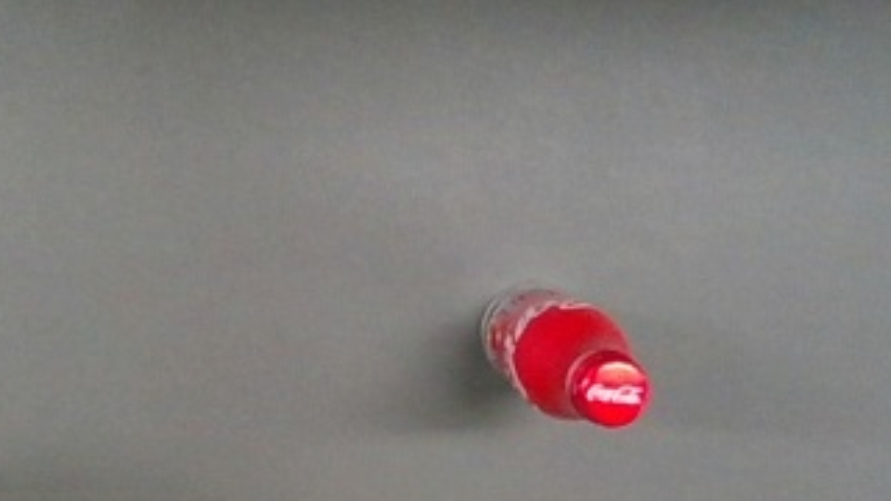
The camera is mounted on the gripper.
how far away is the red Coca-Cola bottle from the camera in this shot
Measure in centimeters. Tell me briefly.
46.5 centimeters, roughly.
